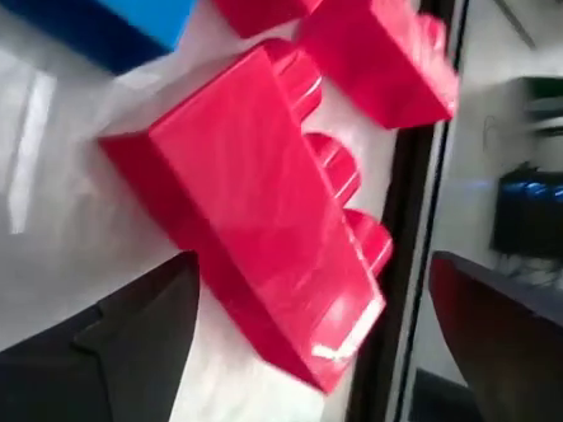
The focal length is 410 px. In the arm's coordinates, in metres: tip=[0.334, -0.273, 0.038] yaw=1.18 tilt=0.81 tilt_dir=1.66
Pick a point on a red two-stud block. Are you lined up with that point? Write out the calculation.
Red two-stud block: at (261, 0)
Where the gripper would land if lowered vertically: (273, 265)
Error right in the image ≈ -0.002 m
Error up in the image ≈ 0.078 m
Image right, in the arm's axes = (cos(yaw), sin(yaw)) = (cos(1.18), sin(1.18)) = (0.381, 0.925)
Image up, in the arm's axes = (-sin(yaw), cos(yaw)) = (-0.925, 0.381)
Move = error right * image right + error up * image up = -0.002 * (0.381, 0.925) + 0.078 * (-0.925, 0.381) = (-0.073, 0.028) m
Target = tip + move = (0.334, -0.273) + (-0.073, 0.028) = (0.261, -0.245) m
Length of the move = sqrt((-0.073)^2 + 0.028^2) = 0.078 m
Lined up (within 0.02 m)? 0.078 >= 0.02, so no
